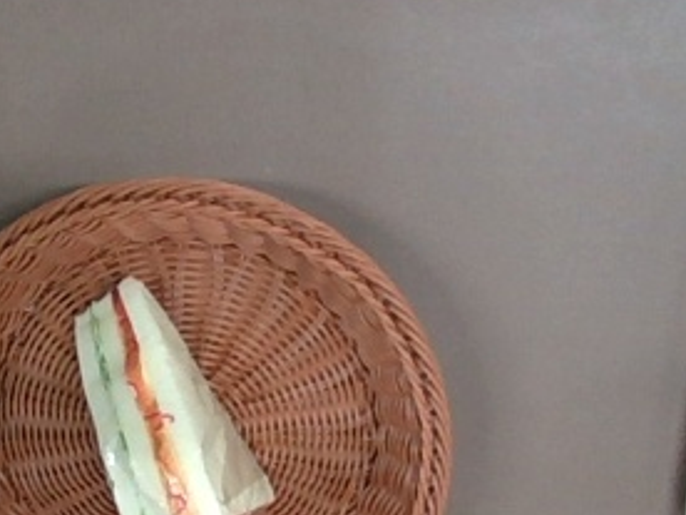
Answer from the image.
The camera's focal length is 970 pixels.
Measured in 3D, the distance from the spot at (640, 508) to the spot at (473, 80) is 272mm.
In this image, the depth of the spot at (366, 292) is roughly 484mm.
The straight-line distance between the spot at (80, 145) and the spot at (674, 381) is 359mm.
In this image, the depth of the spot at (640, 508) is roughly 580mm.
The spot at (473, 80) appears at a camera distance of 525mm.
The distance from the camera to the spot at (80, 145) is 522mm.
